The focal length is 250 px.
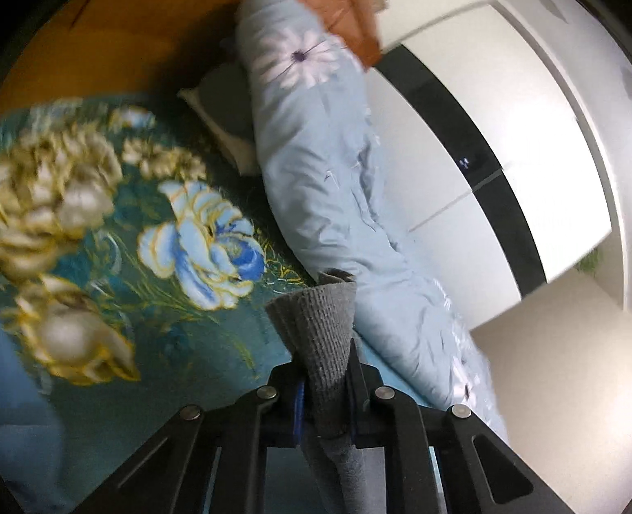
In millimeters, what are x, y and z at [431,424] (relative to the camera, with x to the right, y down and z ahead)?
(36, 52, 59)

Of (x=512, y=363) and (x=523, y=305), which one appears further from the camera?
(x=523, y=305)

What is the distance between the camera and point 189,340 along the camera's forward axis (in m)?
0.217

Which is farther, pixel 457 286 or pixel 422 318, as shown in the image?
pixel 457 286

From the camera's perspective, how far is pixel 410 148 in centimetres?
138.7

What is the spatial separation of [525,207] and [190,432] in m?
1.983

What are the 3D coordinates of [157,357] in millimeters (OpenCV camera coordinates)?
(-145, 87, 181)

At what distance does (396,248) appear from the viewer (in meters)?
0.770

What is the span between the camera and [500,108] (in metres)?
1.081

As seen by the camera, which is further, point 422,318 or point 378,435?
point 422,318

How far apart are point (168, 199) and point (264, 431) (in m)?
0.314

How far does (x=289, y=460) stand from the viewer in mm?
203

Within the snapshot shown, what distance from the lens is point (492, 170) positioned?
4.195ft

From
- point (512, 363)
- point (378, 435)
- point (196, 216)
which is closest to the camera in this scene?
point (378, 435)

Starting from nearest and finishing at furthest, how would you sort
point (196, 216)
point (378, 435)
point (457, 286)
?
point (378, 435), point (196, 216), point (457, 286)

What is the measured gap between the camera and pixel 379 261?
0.537 m

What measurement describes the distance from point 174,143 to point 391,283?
0.519 meters

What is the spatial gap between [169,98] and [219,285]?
0.430 m

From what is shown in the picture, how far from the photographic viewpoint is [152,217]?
253 millimetres

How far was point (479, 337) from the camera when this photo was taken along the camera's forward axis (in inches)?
112.13

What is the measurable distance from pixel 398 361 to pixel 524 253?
1693 millimetres

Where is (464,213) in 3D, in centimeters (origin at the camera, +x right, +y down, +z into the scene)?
(98.5, -30.7, 145.2)

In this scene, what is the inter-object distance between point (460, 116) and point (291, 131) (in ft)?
4.831
